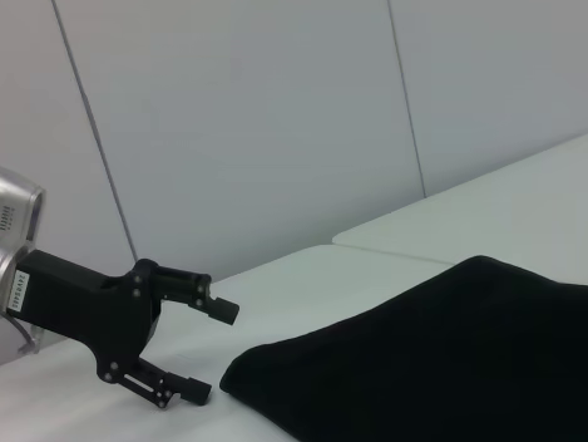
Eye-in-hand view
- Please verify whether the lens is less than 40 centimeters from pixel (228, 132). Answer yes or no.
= no
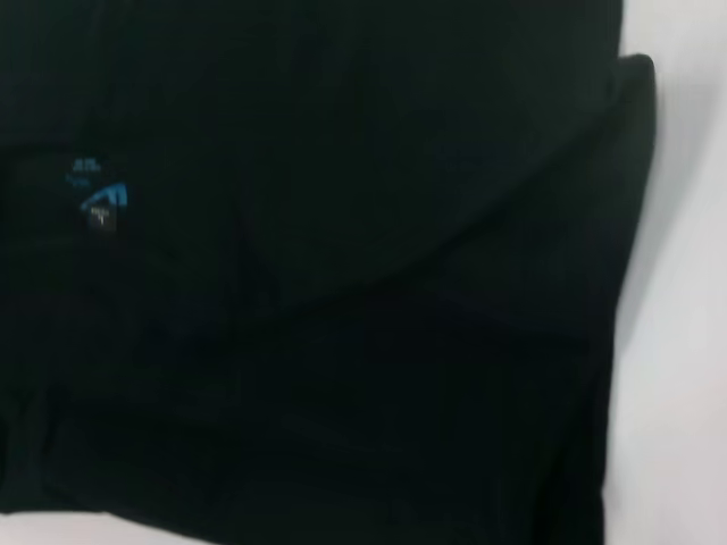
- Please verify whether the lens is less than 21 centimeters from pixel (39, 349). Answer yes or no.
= no
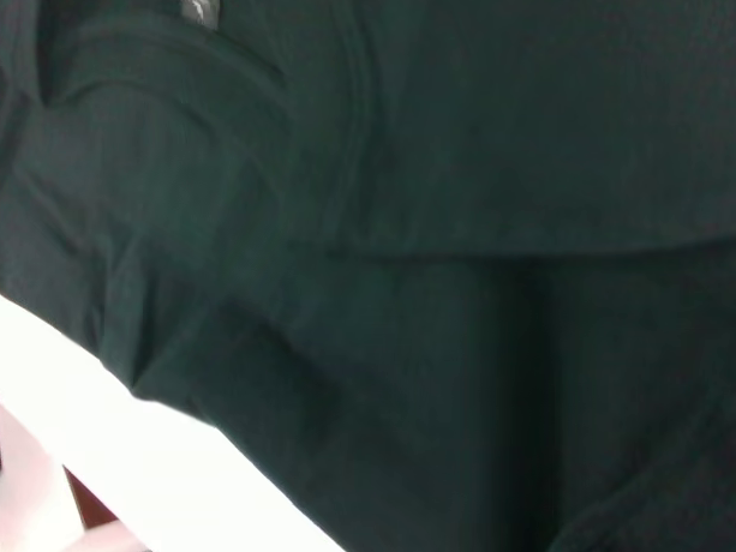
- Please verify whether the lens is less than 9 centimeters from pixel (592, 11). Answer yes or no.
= no
